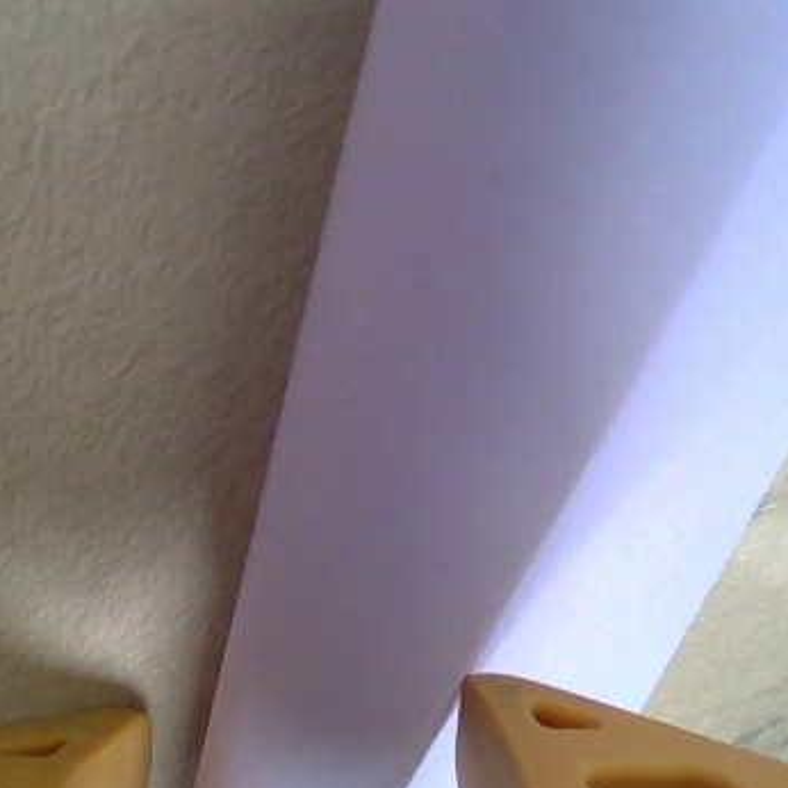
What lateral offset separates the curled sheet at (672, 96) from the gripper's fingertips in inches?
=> 1.2 in to the right
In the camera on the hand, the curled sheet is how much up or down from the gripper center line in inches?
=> 2.4 in up
